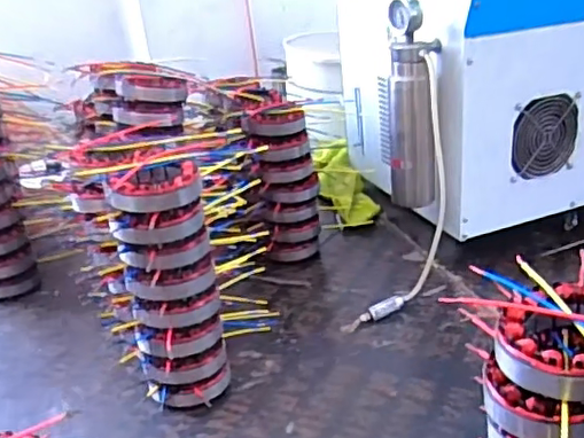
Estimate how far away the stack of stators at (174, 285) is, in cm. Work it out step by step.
Edges: (150, 164), (187, 410)
Actual size ~ 25.0 cm
Apparent size = sqrt((187 - 150)**2 + (410 - 164)**2) = 249 px
Focal length ~ 670 px
Distance = focal length * actual size / apparent size = 670 * 25.0 / 249 = 67.3 cm
